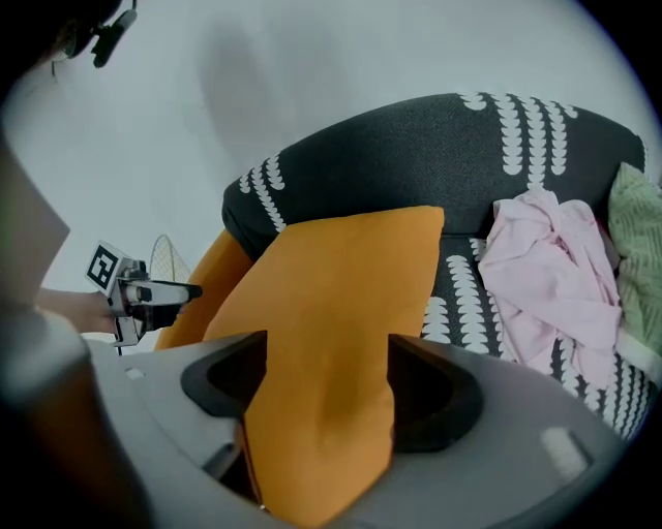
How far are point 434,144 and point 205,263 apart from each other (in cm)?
83.9

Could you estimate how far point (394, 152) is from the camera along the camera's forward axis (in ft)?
0.95

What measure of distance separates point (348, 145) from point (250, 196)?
393 mm

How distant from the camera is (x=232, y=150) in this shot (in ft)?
1.45

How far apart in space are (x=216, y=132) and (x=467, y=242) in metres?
0.90

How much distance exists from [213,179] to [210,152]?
0.12 meters

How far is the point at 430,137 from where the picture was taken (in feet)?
0.79

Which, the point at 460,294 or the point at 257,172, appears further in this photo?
the point at 257,172

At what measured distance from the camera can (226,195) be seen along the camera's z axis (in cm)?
56.4

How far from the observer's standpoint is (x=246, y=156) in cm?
45.9

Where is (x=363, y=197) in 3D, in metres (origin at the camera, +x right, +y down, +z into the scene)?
(0.087, -0.161, 0.378)

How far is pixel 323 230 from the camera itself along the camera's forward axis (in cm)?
36.6

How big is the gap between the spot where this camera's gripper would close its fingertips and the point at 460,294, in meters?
0.36

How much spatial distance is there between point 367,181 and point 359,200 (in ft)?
0.18

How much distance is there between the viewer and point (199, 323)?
0.47 metres

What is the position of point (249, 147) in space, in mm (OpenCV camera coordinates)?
(-271, -387, 430)

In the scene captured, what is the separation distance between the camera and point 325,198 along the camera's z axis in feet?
1.38

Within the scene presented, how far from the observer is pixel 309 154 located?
37.2 cm

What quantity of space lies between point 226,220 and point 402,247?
2.370 ft

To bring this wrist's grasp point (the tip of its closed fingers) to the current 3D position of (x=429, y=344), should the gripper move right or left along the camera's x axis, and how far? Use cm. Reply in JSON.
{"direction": "right", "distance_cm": 5.1}

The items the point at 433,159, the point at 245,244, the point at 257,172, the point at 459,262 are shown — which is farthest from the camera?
the point at 245,244

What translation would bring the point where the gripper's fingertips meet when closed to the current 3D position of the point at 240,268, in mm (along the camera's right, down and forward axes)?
(-400, -19, 553)

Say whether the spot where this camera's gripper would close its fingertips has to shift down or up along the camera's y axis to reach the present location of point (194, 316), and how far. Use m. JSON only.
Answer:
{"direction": "down", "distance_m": 0.159}

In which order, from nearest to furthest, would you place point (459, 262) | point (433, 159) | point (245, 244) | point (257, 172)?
1. point (433, 159)
2. point (459, 262)
3. point (257, 172)
4. point (245, 244)

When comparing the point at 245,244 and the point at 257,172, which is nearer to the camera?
the point at 257,172

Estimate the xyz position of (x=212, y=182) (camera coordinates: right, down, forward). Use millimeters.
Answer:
(-516, -347, 554)

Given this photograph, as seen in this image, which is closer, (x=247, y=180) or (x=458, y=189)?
(x=458, y=189)
